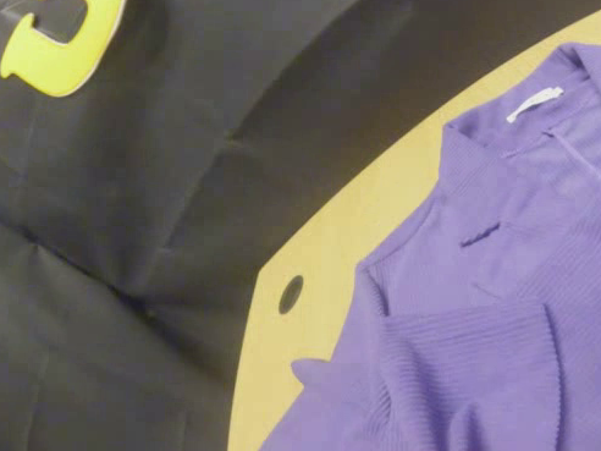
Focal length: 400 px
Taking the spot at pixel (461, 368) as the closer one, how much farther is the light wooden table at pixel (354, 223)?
About 31 cm.
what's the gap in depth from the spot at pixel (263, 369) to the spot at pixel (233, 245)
About 21 cm.
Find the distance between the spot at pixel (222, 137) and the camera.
About 53 cm.
